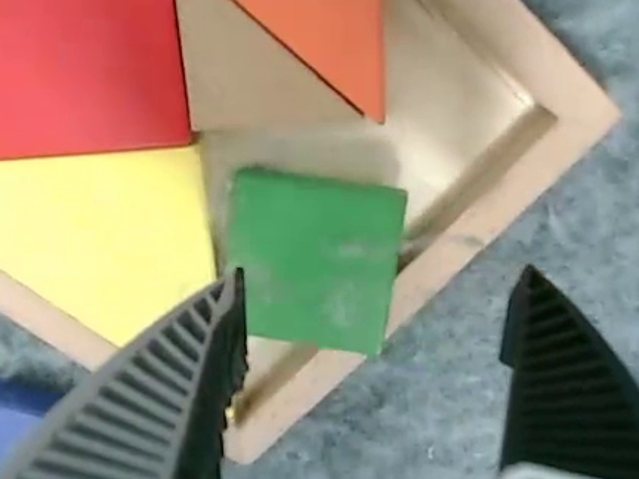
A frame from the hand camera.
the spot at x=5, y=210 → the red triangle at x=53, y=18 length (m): 0.041
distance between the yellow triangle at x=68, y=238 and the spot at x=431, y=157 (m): 0.075
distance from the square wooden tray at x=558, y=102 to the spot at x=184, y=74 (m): 0.068
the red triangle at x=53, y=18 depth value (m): 0.112
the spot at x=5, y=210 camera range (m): 0.132
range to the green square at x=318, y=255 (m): 0.139
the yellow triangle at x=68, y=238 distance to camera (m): 0.135
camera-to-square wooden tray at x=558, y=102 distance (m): 0.123
